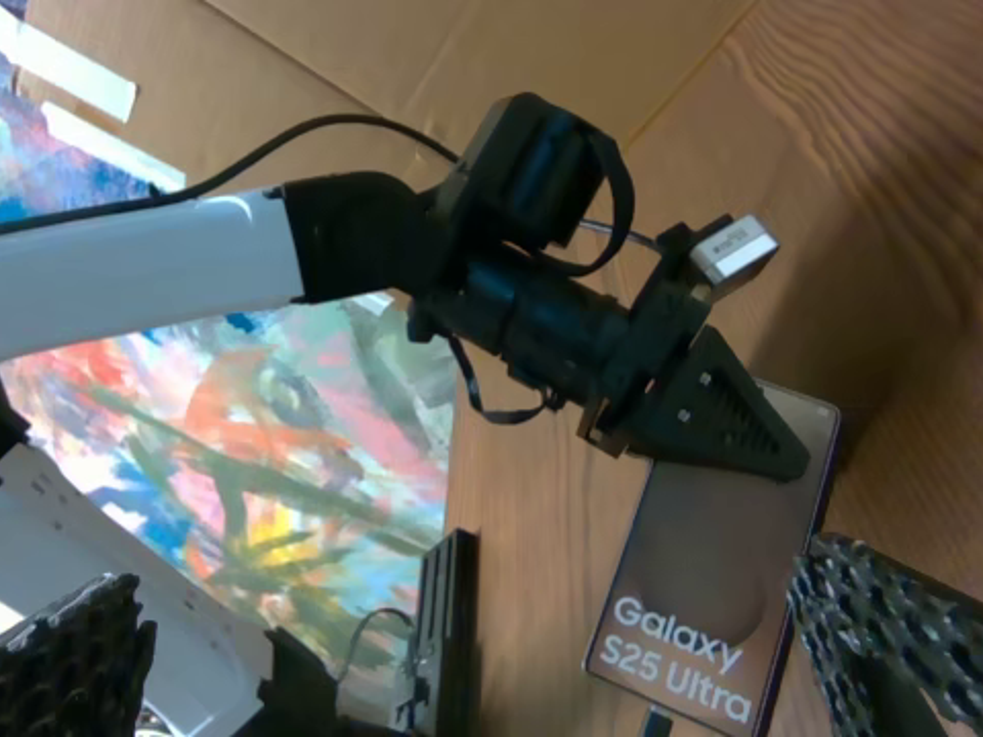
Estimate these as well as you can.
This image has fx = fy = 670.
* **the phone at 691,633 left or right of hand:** right
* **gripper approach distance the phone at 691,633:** 147 millimetres
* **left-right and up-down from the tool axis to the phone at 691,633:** right: 110 millimetres, down: 159 millimetres
